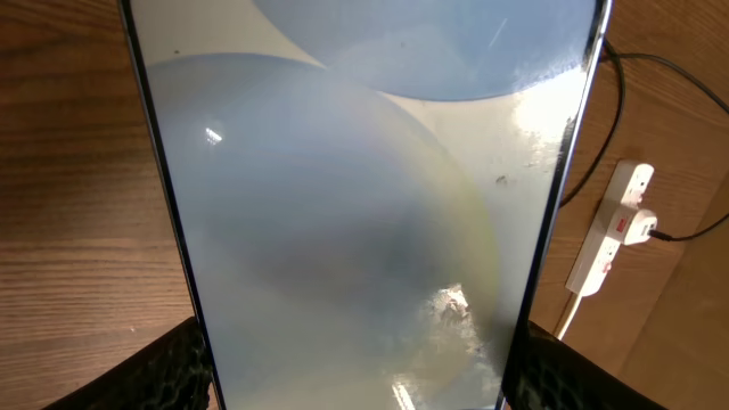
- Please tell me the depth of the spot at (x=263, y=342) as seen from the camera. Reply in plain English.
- The distance from the camera to the spot at (x=263, y=342) is 3.5 in.
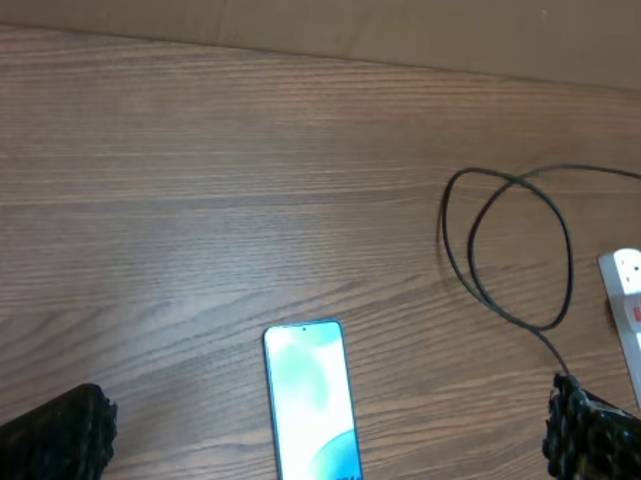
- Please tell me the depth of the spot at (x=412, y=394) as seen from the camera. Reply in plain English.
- The distance from the camera to the spot at (x=412, y=394) is 18.2 in.
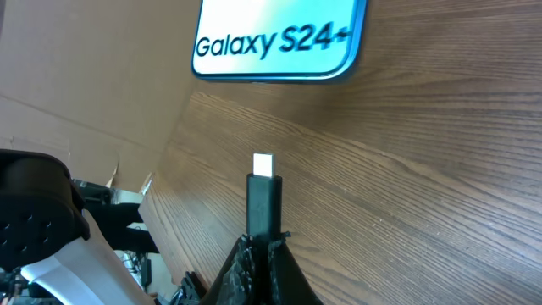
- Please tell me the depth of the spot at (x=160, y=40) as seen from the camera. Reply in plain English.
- The distance from the camera to the spot at (x=160, y=40) is 31.0 in.
